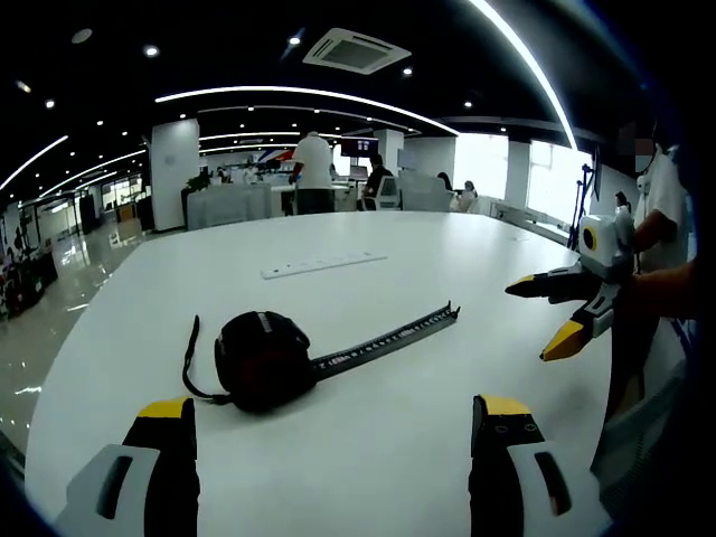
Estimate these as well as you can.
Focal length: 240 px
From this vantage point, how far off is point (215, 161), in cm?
Close to 503.8 cm.
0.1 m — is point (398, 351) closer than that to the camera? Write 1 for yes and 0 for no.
0
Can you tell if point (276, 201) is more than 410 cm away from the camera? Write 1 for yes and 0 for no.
0
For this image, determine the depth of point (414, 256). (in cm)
That's 58.5 cm.
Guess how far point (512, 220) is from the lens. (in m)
About 4.267 m from the camera.
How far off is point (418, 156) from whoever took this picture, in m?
6.257 m.
